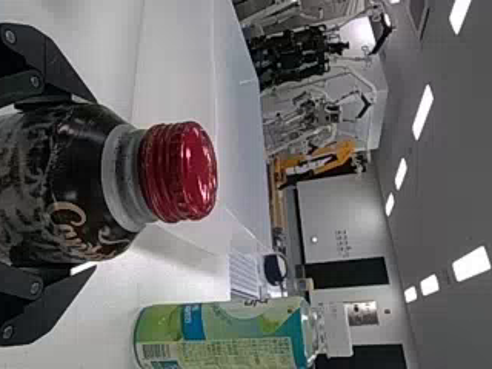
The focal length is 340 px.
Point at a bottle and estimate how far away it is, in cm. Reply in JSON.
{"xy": [252, 334], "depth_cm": 26.1}
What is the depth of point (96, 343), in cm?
24.3
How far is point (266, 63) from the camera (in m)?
3.030
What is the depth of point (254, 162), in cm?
57.6
